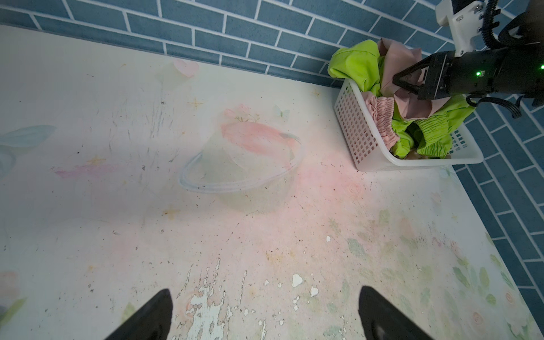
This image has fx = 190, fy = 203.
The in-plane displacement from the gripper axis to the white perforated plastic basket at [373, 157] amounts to 236 millimeters right and 46 millimeters down.
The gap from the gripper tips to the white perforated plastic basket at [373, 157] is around 405 millimeters.
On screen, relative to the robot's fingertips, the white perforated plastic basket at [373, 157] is higher.
